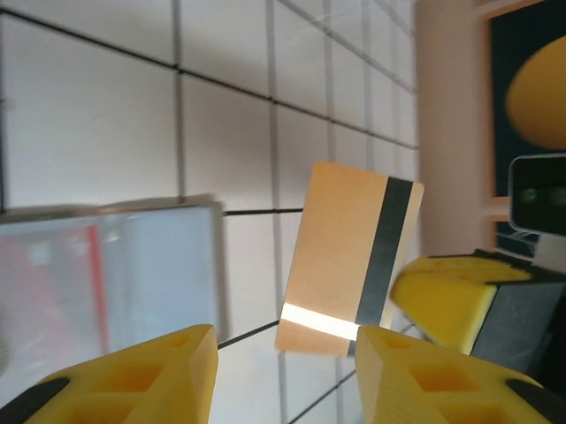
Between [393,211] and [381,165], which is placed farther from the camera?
[381,165]

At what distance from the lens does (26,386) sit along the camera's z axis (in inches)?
6.39

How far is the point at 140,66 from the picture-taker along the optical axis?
0.216m

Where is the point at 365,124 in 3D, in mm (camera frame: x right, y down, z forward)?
(111, -118, 461)

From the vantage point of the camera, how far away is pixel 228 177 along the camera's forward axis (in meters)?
0.272

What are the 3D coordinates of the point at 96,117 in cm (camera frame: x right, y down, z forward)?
(-10.4, -5.5, 19.5)

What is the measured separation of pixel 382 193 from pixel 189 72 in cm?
16.8

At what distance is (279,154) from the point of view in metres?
0.321

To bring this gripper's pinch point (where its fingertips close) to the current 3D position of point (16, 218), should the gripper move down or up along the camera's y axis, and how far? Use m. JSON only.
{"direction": "up", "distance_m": 0.032}

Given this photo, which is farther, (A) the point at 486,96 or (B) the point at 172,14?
(A) the point at 486,96

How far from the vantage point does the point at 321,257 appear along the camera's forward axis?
0.504ft

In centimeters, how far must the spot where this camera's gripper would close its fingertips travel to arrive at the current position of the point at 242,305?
19.4

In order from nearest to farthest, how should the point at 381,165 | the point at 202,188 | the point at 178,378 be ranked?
1. the point at 178,378
2. the point at 202,188
3. the point at 381,165

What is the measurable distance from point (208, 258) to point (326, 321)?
0.385 feet

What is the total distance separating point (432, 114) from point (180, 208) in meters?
0.565

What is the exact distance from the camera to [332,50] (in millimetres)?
398

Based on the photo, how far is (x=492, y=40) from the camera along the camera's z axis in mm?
592

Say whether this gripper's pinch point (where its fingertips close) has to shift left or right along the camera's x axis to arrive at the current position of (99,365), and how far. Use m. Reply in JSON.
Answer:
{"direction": "left", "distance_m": 0.038}

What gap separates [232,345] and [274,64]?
24.6cm

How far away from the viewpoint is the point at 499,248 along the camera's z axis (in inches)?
22.96

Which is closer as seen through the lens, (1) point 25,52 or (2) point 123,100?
(1) point 25,52

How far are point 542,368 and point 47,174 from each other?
0.831 feet

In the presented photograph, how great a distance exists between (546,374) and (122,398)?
7.07 inches

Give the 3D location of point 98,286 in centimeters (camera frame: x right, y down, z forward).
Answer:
(-9.8, 3.9, 18.7)

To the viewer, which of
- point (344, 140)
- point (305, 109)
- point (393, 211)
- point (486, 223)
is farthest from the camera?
point (486, 223)

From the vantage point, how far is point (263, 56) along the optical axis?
0.306 metres

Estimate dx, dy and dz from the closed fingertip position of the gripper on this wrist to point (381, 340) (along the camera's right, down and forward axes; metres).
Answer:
(0.022, -0.005, -0.014)
